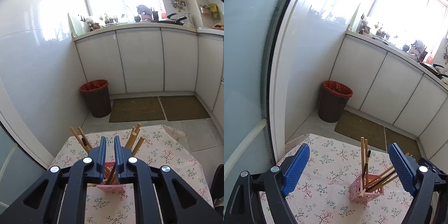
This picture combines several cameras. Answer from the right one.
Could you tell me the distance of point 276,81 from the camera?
0.23 metres

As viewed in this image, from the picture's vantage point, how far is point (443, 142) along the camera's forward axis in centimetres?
71.0

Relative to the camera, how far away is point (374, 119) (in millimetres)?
1217

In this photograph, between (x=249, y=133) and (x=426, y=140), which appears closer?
(x=249, y=133)

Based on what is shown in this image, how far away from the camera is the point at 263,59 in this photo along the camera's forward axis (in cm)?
17.9

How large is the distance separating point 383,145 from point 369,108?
1.284 ft

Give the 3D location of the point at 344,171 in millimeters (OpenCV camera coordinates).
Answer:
(28, 225, 411)

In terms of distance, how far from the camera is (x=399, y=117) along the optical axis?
1.11 m

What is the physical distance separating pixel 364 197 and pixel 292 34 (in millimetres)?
459

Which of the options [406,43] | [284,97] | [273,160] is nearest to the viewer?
[284,97]

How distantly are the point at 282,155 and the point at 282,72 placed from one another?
0.32 m

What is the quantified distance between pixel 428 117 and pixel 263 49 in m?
1.40

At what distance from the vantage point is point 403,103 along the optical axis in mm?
1023

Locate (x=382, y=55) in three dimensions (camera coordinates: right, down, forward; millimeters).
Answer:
(379, -491, 881)

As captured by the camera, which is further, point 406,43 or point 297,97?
point 406,43

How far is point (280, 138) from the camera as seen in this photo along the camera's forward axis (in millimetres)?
361

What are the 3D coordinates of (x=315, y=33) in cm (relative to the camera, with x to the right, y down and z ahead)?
(-10.7, -37.3, 47.4)

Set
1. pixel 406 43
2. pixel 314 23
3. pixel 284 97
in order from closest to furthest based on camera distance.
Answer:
pixel 284 97 → pixel 314 23 → pixel 406 43

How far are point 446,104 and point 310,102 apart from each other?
1.31 meters

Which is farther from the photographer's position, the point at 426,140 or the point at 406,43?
the point at 406,43

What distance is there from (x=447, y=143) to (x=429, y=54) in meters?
1.23

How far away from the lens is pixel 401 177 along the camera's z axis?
7.3cm

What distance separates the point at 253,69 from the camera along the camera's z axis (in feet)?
0.54
